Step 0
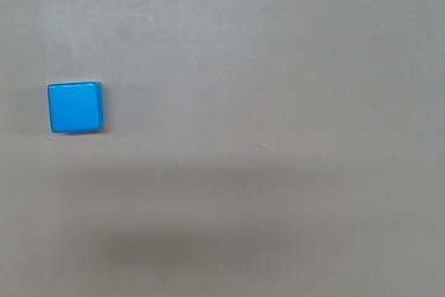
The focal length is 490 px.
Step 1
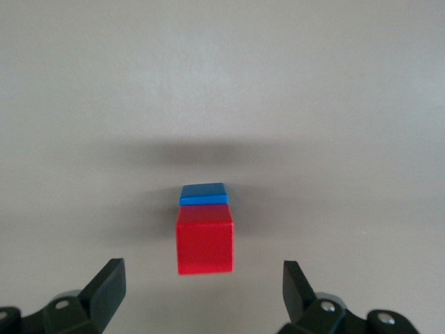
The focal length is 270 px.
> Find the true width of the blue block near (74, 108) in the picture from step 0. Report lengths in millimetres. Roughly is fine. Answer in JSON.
{"answer_mm": 57}
